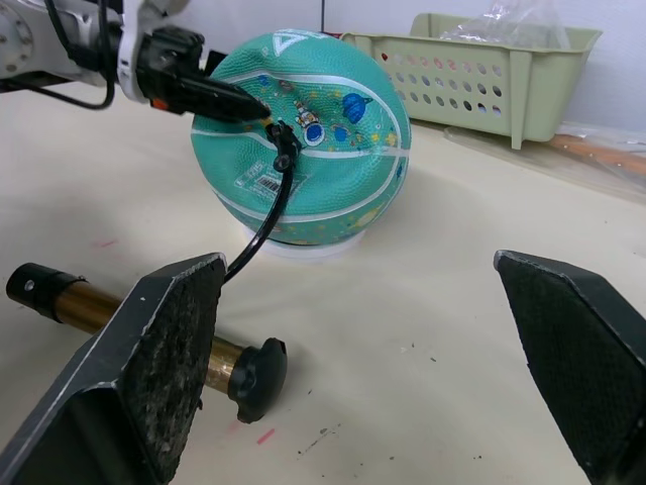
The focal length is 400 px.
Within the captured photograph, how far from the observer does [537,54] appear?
42.2 cm

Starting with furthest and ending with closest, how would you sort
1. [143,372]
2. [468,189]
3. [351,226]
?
[468,189] > [351,226] > [143,372]

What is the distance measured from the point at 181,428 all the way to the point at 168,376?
0.01m

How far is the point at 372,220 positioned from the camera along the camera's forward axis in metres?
0.29

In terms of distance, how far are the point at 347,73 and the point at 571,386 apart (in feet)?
0.79

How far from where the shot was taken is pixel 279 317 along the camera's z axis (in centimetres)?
28.0

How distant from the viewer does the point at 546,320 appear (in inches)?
3.16

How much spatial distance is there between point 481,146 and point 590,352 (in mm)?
476

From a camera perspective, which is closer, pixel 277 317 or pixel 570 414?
pixel 570 414

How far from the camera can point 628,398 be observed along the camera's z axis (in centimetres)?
6.0

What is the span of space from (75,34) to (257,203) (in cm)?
18.5

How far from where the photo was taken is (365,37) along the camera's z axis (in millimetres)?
514

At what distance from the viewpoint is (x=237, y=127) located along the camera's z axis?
310 millimetres

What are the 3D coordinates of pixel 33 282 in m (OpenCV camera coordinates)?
(-0.191, 0.028, 0.255)

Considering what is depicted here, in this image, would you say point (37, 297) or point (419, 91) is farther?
point (419, 91)

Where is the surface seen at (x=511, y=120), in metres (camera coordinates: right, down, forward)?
(0.221, -0.143, 0.471)

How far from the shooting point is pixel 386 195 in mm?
281
